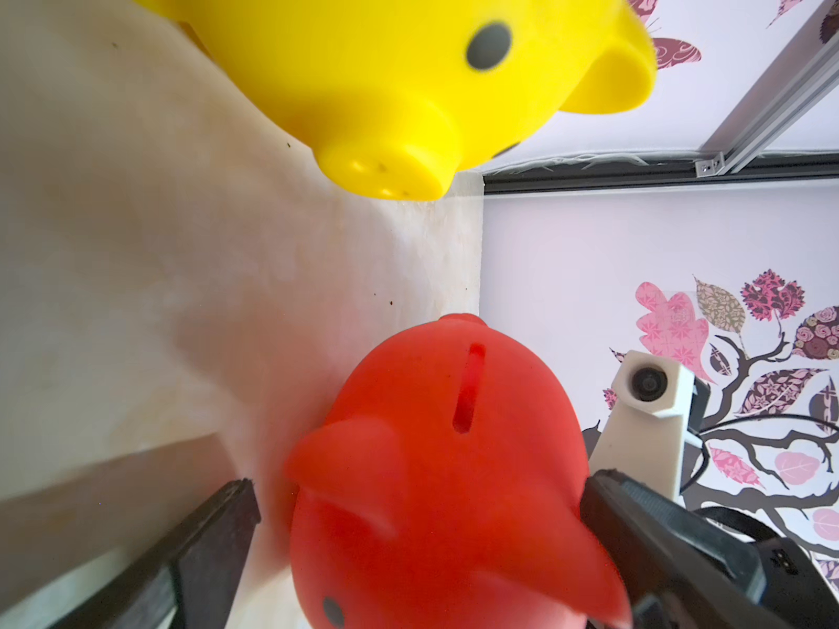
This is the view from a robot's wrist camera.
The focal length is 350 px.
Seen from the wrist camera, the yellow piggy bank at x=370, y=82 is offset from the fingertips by 8mm left.
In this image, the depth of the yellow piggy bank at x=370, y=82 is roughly 61mm.
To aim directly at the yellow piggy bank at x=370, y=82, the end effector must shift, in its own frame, up.
